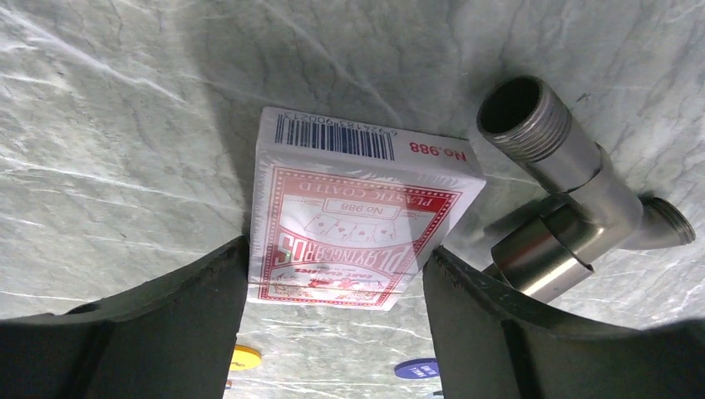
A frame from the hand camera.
Question: Is the spot at pixel (101,115) further away from the camera than the spot at pixel (52,256)?
Answer: nope

Question: Which is further into the scene, the spot at pixel (95,276) or the spot at pixel (331,100)?
Answer: spot at pixel (95,276)

Question: What is the true 3D distance from the spot at pixel (95,276) to the spot at pixel (52,256)? Answer in mm.
Answer: 20

Question: Distance of the spot at pixel (101,115) relative to the spot at pixel (266,199)? Answer in mm.
Answer: 53

Question: Could you tell me how far apart the spot at pixel (575,122) and the spot at pixel (331,100) really are? Answer in mm.
Answer: 68

